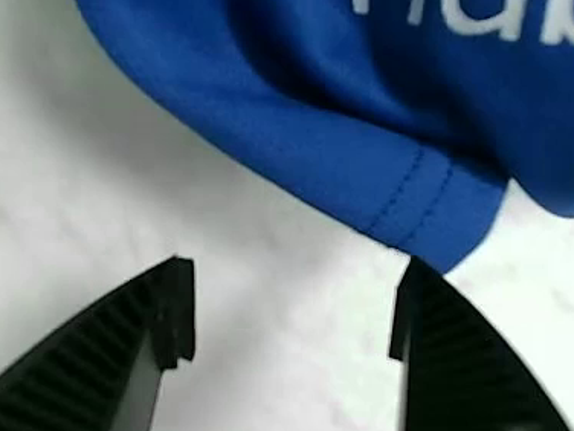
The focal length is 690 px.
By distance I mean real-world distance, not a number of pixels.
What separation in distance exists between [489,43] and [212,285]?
0.270 ft

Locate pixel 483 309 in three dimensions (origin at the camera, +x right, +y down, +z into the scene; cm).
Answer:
(4.8, 2.3, 17.6)

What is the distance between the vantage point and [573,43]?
121 millimetres

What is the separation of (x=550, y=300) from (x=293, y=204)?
0.224ft

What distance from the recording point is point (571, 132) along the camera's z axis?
12.9cm

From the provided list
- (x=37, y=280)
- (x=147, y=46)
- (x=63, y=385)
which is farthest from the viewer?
(x=37, y=280)

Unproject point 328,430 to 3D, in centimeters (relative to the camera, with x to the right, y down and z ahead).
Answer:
(1.1, 5.5, 18.3)

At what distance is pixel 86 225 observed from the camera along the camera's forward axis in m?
0.158

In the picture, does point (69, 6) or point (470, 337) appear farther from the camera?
point (69, 6)

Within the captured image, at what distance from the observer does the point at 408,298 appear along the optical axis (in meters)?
0.120

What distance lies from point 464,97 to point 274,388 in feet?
0.288

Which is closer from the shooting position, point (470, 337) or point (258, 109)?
point (470, 337)

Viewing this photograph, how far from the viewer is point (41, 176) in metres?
0.153

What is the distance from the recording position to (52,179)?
0.154 metres

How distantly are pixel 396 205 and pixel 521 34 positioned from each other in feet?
0.125

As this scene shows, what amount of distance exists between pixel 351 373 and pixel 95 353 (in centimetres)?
8.9

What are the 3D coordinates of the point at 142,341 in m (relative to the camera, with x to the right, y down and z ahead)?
(-0.023, 0.020, 0.110)

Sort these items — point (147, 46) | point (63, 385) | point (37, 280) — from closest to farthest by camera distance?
point (63, 385) < point (147, 46) < point (37, 280)

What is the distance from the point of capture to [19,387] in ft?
0.310

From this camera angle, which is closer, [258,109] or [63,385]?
[63,385]

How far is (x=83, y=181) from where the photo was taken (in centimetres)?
15.5

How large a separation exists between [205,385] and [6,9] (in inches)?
3.97

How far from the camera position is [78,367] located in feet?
0.329
